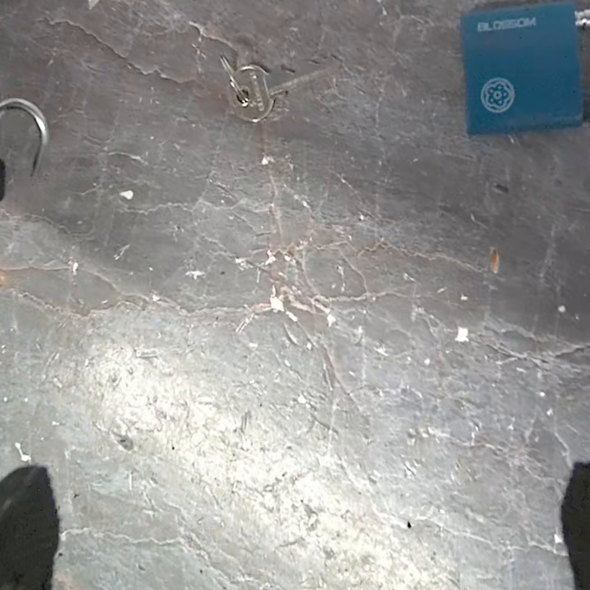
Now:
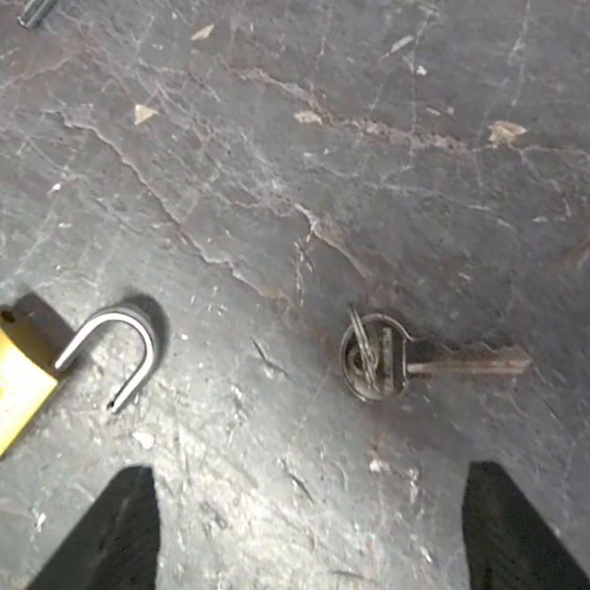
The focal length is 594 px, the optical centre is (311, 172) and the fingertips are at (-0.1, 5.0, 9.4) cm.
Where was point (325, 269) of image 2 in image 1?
[213, 53]
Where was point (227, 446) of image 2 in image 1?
[176, 181]
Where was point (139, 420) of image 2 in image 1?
[122, 183]
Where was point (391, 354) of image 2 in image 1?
[258, 87]
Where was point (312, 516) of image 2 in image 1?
[234, 205]
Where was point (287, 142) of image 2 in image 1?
out of view
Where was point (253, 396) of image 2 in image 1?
[185, 144]
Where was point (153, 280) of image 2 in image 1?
[116, 96]
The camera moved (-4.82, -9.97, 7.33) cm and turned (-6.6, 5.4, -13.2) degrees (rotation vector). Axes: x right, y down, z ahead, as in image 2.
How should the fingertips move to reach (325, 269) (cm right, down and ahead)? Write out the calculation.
In image 1: (213, 53)
Lens distortion: small
Corrected for the turn = (213, 53) rotated by (6.6, -5.4, 13.2) degrees = (190, -50)
Disparity in y = -50 - 269 = -319 px
Pixels from centre = -50 - 172 = -222 px
Depth = (focal length * move down - pixels from centre * move ahead) / disparity = (594 * (-9.97) - (-222) * 7.33) / (-319) = (-5922.18 - (-1627.26)) / (-319) = -4294.92 / (-319) = 13.5 cm
Right of the camera: about 0.3 cm
Down from the camera: about 2.0 cm
From the fingertips = (right, down, depth) - fingertips = (0.3, 2.0, 13.5) - (-0.1, 5.0, 9.4) = (0.4, -3.0, 4.1) cm
Is that point where the fingertips would close? no
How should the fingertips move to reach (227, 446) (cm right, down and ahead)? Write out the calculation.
In image 1: (176, 181)
Lens distortion: small
Corrected for the turn = (176, 181) rotated by (6.6, -5.4, 13.2) degrees = (124, 73)
Disparity in y = 73 - 446 = -373 px
Pixels from centre = 73 - 172 = -99 px
Depth = (focal length * move down - pixels from centre * move ahead) / disparity = (594 * (-9.97) - (-99) * 7.33) / (-373) = (-5922.18 - (-725.67)) / (-373) = -5196.51 / (-373) = 13.9 cm
Right of the camera: about -2.0 cm
Down from the camera: about 6.0 cm
From the fingertips = (right, down, depth) - fingertips = (-2.0, 6.0, 13.9) - (-0.1, 5.0, 9.4) = (-1.9, 1.0, 4.5) cm
Is that point where the fingertips would close? no
